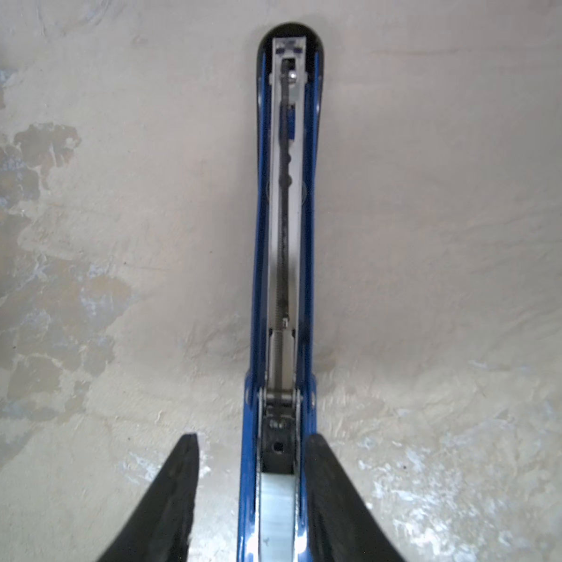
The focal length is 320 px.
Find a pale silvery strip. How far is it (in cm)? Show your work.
Position in the image: (273, 511)
Endpoints: (259, 517), (295, 519)
Span in the image = √((295 − 259)² + (519 − 517)²) = 36 px
Real span ≈ 1.4 cm
Depth = focal length × real span / span in the image = 320 × 1.4 / 36 = 12.4 cm
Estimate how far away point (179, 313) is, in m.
0.15
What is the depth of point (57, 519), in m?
0.15
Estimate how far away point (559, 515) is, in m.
0.13
